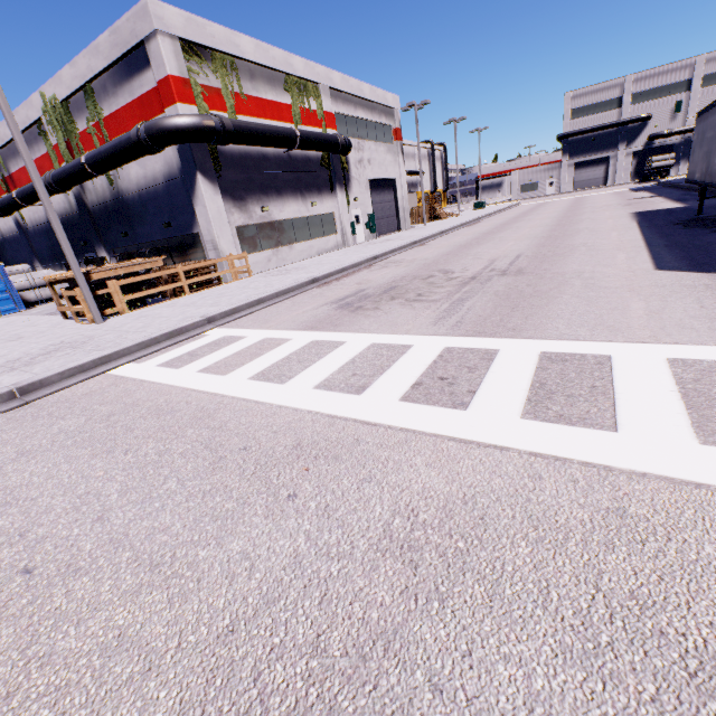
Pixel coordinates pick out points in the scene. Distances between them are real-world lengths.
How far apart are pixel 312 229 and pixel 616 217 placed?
17158mm

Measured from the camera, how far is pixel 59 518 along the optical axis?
136 inches

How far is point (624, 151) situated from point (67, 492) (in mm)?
78718

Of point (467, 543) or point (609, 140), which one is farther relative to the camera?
point (609, 140)

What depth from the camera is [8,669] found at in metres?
2.21

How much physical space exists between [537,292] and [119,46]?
2005 cm

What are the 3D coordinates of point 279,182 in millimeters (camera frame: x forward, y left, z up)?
(20500, 4516, 10026)

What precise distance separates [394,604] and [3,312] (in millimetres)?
27147

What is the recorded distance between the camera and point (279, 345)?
7.45 m

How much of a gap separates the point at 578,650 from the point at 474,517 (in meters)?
0.95

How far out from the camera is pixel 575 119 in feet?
194

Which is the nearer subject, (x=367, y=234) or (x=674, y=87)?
(x=367, y=234)

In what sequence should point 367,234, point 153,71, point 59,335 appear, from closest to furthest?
1. point 59,335
2. point 153,71
3. point 367,234

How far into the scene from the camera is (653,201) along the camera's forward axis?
2328 centimetres

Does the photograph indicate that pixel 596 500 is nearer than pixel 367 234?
Yes

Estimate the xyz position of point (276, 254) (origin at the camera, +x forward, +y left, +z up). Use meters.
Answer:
(20.73, 4.70, 5.99)

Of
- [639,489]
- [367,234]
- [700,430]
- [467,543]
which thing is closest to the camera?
[467,543]

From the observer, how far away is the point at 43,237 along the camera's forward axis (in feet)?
87.9

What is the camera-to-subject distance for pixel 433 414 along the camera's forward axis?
4.10 meters

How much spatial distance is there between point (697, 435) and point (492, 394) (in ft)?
5.92

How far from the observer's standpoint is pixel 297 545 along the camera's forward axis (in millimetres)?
2723

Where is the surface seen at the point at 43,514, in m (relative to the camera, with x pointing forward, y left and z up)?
(3.55, 3.12, -1.55)

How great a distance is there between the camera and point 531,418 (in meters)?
3.73
